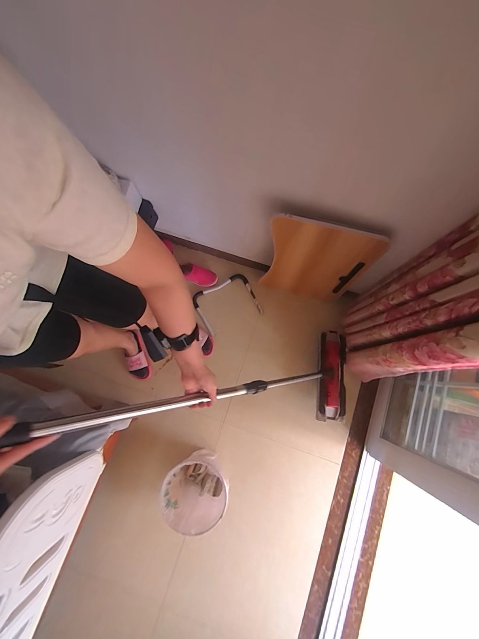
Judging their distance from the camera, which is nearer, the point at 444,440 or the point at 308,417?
the point at 444,440

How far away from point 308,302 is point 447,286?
0.727 m

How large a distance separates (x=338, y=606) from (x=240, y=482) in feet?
1.968

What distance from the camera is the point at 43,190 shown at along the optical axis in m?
0.196

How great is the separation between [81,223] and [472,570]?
2426 millimetres

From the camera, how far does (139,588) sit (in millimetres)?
1241

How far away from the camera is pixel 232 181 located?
1.002 metres

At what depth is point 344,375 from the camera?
4.198 ft

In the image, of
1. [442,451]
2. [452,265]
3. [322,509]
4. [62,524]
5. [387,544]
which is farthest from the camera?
[387,544]

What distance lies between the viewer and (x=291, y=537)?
1.211 meters

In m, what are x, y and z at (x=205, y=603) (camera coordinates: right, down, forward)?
(-0.156, 1.312, 1.216)

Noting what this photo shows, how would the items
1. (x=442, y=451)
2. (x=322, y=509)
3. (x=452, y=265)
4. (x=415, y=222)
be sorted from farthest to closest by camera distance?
(x=322, y=509)
(x=442, y=451)
(x=415, y=222)
(x=452, y=265)

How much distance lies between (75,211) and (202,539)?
1.646 metres

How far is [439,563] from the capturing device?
1.535 metres

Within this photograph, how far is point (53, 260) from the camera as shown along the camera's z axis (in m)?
0.469

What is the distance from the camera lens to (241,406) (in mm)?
1296

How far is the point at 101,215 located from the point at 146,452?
128.8 cm

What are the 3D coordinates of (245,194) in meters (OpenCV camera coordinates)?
(0.024, -0.487, 1.023)

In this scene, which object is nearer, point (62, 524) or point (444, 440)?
point (62, 524)

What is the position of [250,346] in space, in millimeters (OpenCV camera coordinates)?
(57, 139, 1368)

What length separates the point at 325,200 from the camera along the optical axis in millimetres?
918

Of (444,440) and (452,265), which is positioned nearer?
(452,265)

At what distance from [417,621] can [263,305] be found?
1.869 metres
